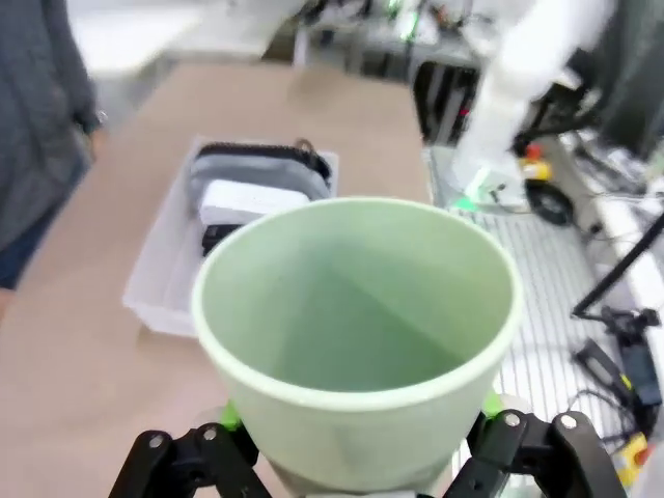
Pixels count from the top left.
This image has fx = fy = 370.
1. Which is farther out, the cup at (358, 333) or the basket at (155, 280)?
basket
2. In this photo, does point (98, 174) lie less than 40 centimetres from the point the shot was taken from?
No
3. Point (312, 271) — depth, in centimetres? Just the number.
12.7
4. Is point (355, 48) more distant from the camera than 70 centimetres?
Yes
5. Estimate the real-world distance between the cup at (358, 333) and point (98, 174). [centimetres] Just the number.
61.5
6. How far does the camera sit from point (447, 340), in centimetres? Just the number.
12.5
